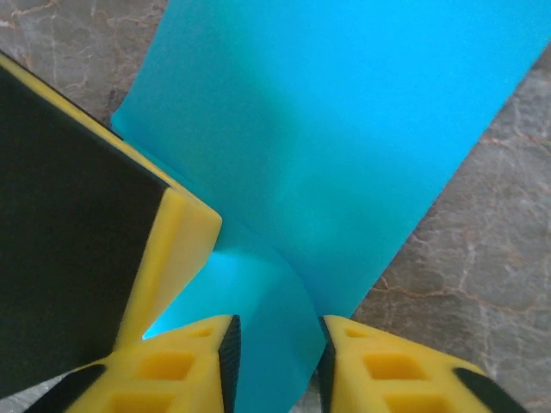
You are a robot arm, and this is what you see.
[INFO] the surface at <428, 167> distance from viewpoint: 3.3 inches
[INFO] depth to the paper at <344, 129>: 3.5 inches
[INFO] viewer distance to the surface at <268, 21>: 3.7 inches
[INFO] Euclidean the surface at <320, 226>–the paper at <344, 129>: 1.1 inches
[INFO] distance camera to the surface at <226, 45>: 3.8 inches
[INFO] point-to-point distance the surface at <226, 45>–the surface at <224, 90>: 0.5 inches
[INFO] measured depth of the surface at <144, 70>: 4.2 inches
